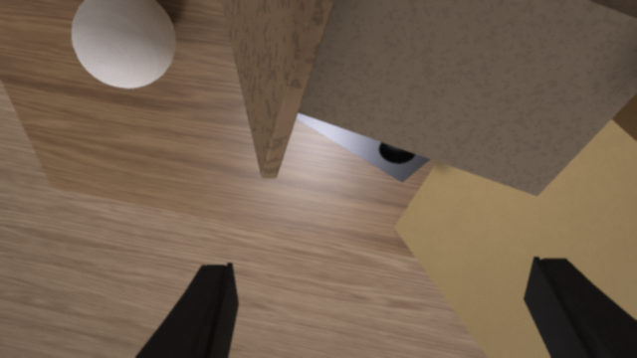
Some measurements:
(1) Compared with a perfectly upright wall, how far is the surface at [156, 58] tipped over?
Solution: 27°
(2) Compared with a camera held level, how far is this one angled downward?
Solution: 43°
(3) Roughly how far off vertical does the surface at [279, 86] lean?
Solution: 26°
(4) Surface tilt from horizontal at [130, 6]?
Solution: 79°
